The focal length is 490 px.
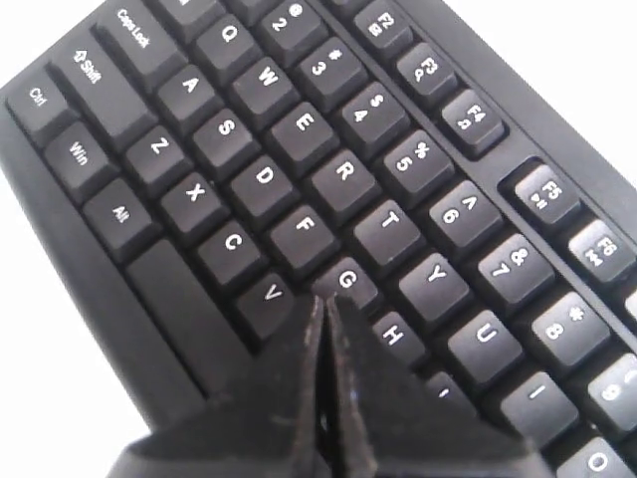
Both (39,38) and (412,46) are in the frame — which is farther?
(39,38)

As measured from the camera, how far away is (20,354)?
16.0 centimetres

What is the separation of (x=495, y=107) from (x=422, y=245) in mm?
44

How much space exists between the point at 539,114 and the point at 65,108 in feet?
0.463

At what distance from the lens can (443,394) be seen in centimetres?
12.4

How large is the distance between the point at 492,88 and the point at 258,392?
0.108 meters

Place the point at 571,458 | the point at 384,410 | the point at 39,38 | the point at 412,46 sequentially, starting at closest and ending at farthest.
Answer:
the point at 384,410 → the point at 571,458 → the point at 412,46 → the point at 39,38

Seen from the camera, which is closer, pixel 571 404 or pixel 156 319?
pixel 571 404

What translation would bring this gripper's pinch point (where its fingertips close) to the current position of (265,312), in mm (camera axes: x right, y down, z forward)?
(-16, -8, 15)

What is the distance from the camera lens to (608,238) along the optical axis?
12.5 cm

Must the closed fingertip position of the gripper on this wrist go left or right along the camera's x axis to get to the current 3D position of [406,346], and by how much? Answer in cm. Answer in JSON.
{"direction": "right", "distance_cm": 2.2}

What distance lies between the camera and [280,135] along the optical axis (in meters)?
0.142

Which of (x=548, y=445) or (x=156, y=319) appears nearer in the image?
(x=548, y=445)

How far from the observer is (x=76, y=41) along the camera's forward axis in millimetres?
158

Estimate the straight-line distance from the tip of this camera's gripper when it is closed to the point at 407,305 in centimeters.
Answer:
2.7

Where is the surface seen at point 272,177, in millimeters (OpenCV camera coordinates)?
(-13, -12, 140)

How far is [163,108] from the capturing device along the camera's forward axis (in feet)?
0.491

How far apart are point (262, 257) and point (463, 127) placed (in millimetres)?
66

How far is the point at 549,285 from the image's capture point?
0.414ft

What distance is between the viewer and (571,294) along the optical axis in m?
0.124

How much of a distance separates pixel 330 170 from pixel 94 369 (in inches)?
3.86

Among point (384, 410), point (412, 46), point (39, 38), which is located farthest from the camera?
point (39, 38)

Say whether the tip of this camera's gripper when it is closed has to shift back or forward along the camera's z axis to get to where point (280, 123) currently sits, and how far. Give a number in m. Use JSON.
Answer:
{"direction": "forward", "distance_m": 0.023}

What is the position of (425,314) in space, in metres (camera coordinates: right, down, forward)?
(0.028, 0.025, 0.128)

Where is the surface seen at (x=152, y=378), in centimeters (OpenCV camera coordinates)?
(-4.7, 4.6, 14.1)

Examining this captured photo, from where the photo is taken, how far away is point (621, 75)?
155 mm

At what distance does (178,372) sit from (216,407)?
0.257 ft
